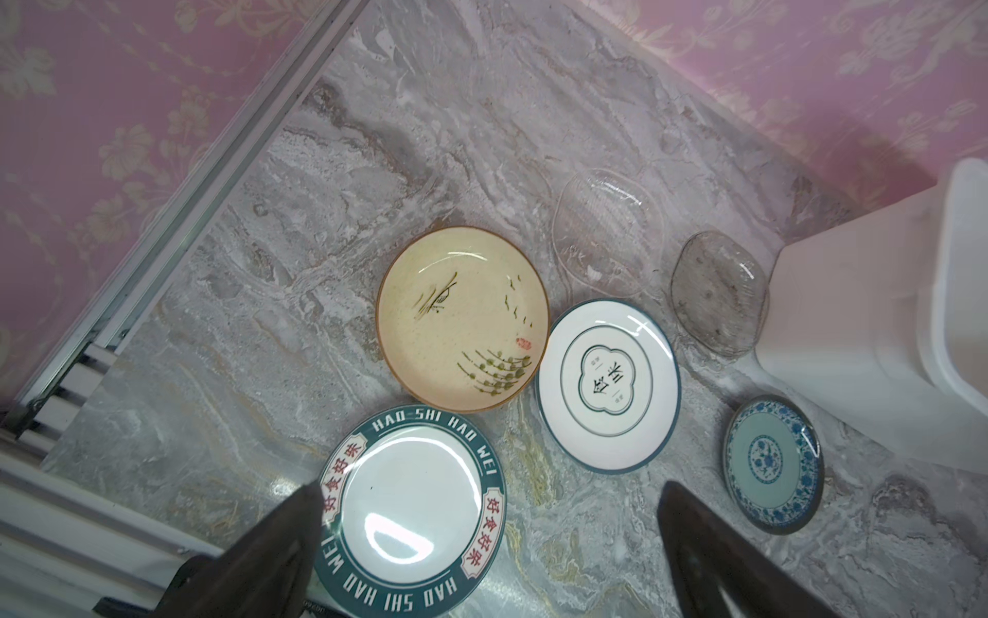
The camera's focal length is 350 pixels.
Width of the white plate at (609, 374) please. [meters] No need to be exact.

0.17m

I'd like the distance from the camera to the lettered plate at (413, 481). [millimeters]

345mm

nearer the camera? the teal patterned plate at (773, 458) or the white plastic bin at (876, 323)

The white plastic bin

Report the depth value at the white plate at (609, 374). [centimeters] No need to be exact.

41cm

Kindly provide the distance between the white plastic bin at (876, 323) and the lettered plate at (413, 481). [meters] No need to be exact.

0.48m

